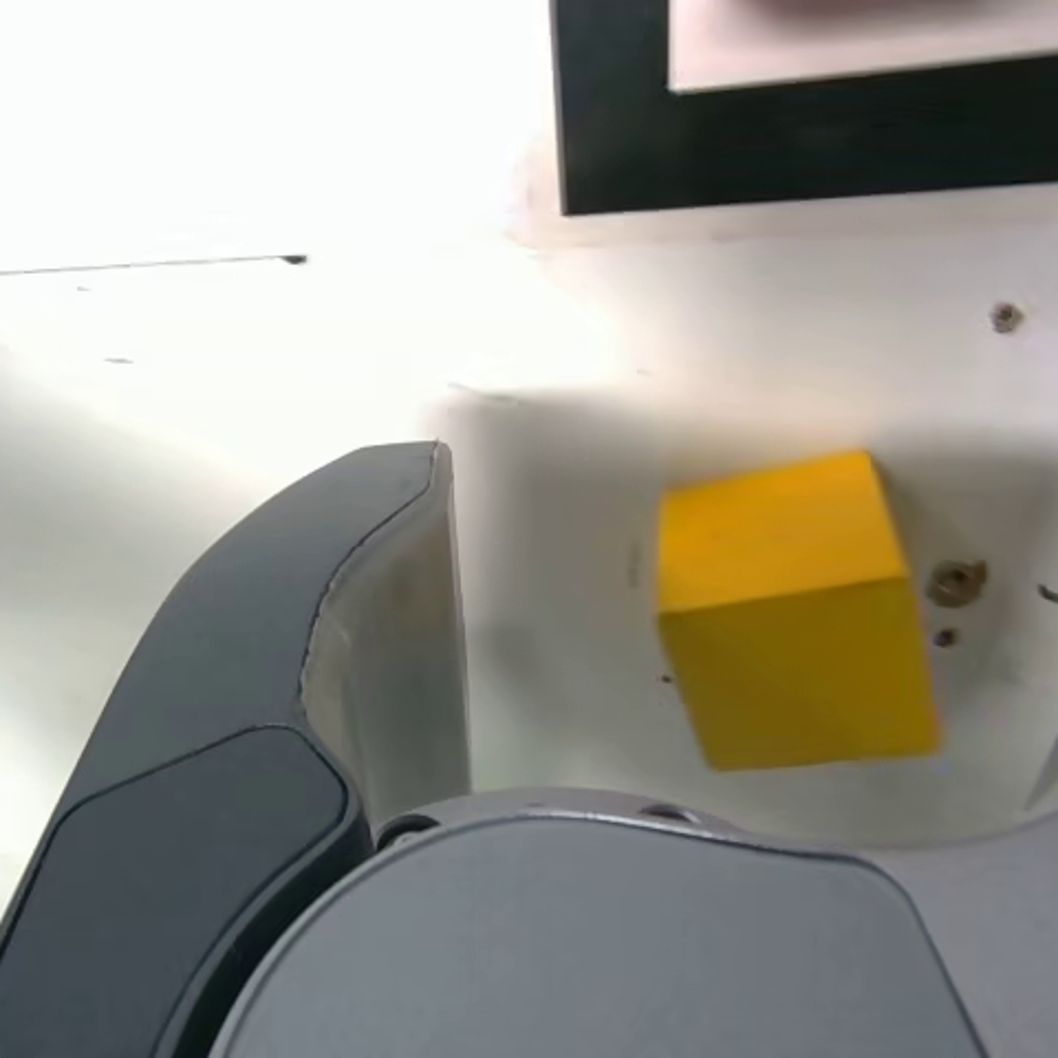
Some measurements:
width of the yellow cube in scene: 4 cm
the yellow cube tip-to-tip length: 5 cm
